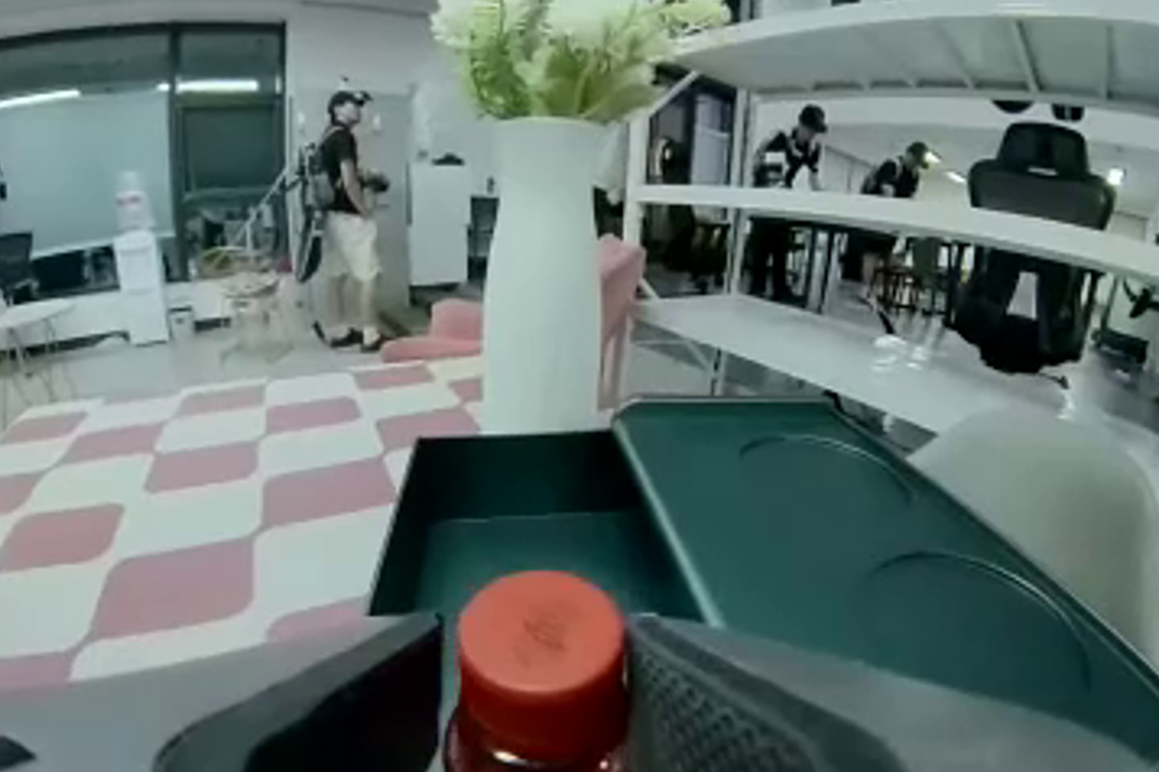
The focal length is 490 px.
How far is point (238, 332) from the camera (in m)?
3.70
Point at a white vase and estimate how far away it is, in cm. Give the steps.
Position in the image: (537, 293)
Opposite edges: (489, 274), (596, 277)
Size in the image = sqrt((596 - 489)^2 + (277 - 274)^2) = 107 px
Actual size ≈ 7.8 cm
Depth = focal length * actual size / size in the image = 490 * 7.8 / 107 = 35.7 cm
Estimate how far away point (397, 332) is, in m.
3.54
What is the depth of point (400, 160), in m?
4.03
